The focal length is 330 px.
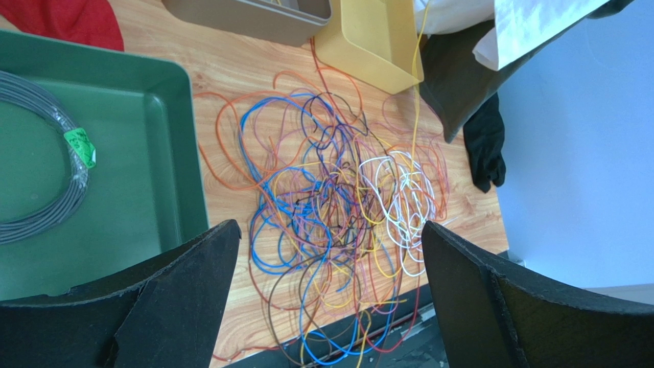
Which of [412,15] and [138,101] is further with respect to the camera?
[412,15]

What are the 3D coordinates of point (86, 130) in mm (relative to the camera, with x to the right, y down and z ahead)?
(-195, -45, 261)

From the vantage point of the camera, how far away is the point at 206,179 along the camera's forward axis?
320 millimetres

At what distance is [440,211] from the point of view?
593 mm

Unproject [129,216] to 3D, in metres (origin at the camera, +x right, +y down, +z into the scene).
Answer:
(-0.165, 0.024, 0.268)

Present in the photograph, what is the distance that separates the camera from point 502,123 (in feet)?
2.558

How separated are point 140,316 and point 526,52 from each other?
1.496 feet

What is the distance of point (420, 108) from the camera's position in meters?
0.625

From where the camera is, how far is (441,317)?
0.399 ft

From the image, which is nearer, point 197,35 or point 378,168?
point 197,35

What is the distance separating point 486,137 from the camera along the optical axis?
29.62 inches

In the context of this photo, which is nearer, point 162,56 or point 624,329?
point 624,329

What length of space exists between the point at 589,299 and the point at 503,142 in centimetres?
82.3

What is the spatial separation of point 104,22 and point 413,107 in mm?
475

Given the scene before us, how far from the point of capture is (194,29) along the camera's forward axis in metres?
0.345

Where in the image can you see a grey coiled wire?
[53, 130]

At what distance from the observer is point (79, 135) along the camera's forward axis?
0.247m

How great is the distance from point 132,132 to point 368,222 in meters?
0.294
